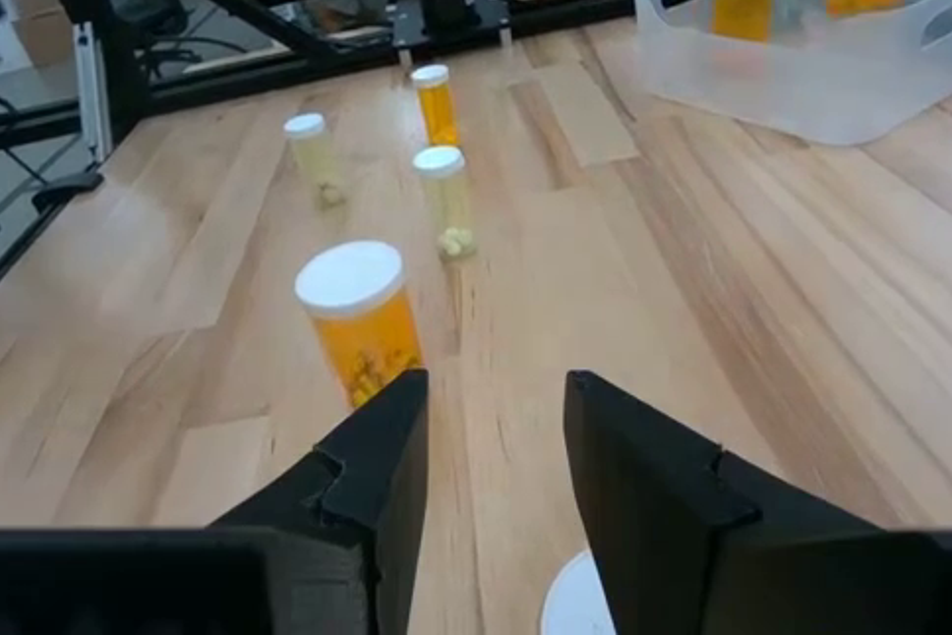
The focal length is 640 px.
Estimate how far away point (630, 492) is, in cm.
7.9
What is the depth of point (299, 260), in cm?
40.5
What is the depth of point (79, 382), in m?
0.35
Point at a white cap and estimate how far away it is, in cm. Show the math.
Pixel: (351, 280)
Edges: (299, 299), (399, 259)
Size in the image = √((399 − 299)² + (299 − 259)²) = 108 px
True size ≈ 4.3 cm
Depth = focal length × true size / size in the image = 640 × 4.3 / 108 = 25.5 cm
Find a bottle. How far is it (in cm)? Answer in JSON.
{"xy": [441, 162], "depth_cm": 33.7}
